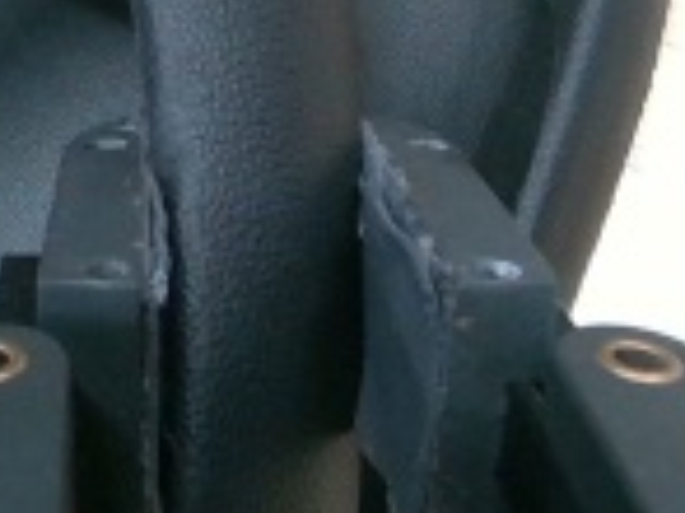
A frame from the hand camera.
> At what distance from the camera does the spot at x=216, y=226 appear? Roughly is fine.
Maybe 84 mm.
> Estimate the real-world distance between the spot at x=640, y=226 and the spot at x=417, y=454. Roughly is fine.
They're about 68 mm apart.
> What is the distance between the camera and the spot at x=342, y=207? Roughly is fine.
Maybe 89 mm.
